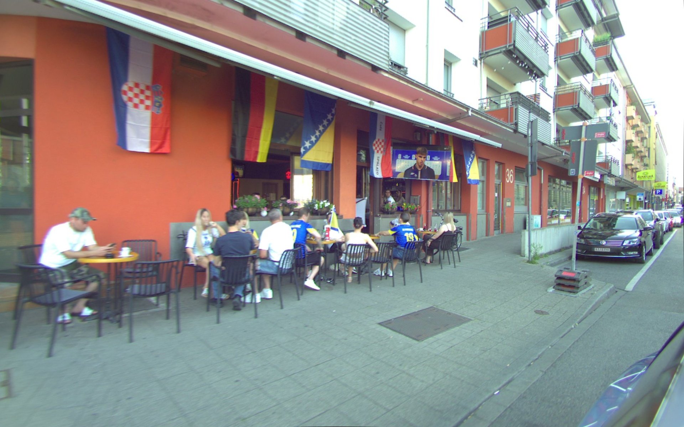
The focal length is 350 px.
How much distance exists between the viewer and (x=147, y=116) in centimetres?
511

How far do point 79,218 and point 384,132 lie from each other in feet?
21.5

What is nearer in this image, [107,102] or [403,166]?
[107,102]

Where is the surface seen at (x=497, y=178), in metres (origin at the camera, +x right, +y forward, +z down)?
(6.54, 14.50, -1.21)

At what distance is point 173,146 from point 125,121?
733mm

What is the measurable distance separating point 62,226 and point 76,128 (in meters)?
1.65

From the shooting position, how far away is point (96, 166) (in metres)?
5.06

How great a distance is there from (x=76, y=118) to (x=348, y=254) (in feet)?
14.6

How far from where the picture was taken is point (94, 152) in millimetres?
5037

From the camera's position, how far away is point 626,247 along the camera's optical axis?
10276 mm

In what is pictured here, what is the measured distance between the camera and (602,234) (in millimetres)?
10637

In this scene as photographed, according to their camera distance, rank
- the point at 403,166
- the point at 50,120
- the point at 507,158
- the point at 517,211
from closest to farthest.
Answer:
1. the point at 50,120
2. the point at 403,166
3. the point at 507,158
4. the point at 517,211

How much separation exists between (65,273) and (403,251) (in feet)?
16.7

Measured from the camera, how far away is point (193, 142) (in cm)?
578

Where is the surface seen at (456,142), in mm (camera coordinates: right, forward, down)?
(3977, 11849, -2177)

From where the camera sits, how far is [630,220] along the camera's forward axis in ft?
40.1

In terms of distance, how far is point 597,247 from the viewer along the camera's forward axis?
1069 centimetres

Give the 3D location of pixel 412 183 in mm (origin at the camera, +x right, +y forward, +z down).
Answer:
(2253, 10631, -752)

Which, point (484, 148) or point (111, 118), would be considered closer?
point (111, 118)

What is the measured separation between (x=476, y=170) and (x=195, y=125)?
30.7 ft

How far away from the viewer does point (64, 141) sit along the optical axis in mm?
4930

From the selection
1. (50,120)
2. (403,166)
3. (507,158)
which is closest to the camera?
(50,120)

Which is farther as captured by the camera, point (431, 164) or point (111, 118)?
point (431, 164)
